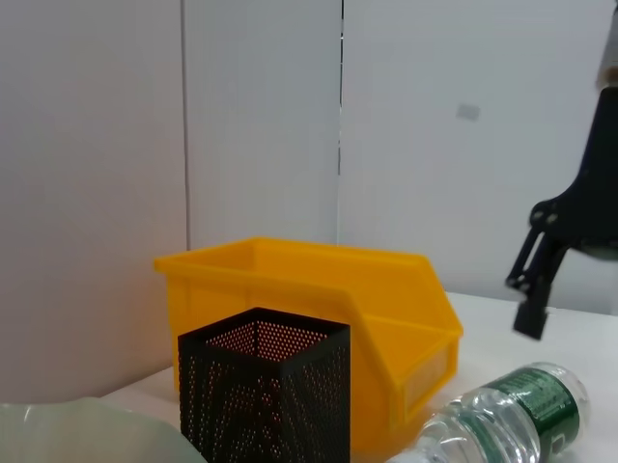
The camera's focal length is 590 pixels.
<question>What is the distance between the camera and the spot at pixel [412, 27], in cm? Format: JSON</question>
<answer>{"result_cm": 85.0}</answer>
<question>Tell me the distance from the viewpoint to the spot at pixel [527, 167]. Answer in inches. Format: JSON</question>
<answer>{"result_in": 31.5}</answer>
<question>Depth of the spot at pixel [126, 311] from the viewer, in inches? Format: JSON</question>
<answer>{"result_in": 20.5}</answer>
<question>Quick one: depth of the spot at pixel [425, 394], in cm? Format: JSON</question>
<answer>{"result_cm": 42.7}</answer>
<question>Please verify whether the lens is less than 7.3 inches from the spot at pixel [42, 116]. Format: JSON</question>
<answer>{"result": false}</answer>
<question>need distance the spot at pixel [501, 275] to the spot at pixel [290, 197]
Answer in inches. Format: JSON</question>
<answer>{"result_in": 12.7}</answer>
